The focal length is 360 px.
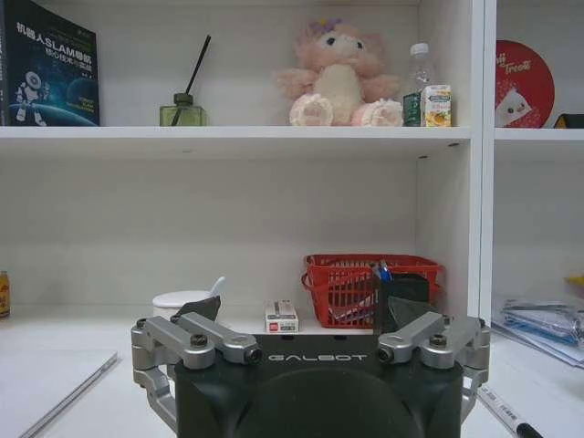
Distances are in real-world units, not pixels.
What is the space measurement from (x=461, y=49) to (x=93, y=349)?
0.75 m

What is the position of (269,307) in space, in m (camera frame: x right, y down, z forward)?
(-0.035, 0.166, 0.690)

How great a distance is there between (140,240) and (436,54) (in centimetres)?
71.2

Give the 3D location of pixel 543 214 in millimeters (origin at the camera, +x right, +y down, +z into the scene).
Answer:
(566, -14, 782)

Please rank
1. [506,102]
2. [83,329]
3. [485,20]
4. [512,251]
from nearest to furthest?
[485,20] < [83,329] < [506,102] < [512,251]

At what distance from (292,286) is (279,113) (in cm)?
37.7

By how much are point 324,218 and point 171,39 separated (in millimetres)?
511

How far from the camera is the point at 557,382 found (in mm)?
428

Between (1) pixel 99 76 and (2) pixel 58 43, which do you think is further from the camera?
(1) pixel 99 76

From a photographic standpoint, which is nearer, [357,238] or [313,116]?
[313,116]

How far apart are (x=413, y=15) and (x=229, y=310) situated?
0.75m

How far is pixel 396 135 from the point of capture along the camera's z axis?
1.786 feet

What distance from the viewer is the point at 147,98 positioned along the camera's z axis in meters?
0.77

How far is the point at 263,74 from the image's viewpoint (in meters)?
0.77

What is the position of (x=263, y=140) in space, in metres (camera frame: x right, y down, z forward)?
(-0.039, -0.129, 0.563)

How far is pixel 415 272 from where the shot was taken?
60.8 centimetres

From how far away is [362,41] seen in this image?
691 mm

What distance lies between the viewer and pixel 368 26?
76.6 centimetres

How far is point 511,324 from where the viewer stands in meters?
0.58

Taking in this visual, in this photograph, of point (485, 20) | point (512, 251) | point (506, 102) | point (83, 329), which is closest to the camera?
point (485, 20)

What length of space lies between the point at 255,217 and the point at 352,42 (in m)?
0.40

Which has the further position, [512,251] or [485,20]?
[512,251]

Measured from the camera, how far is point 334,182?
777mm
